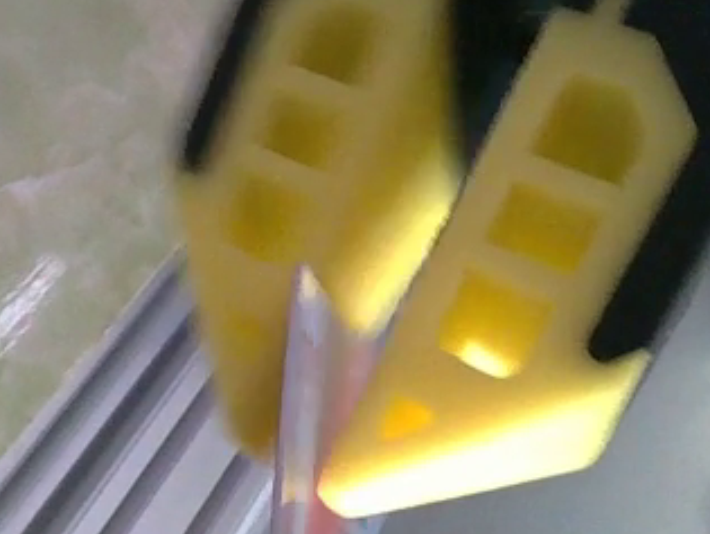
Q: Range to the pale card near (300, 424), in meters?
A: 0.102 meters
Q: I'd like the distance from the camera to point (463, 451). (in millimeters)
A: 100 millimeters
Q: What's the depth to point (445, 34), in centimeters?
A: 11.5 centimeters
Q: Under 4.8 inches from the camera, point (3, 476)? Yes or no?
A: no
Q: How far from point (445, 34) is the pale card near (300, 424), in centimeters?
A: 5.2 centimeters
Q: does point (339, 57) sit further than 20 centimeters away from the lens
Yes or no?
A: no
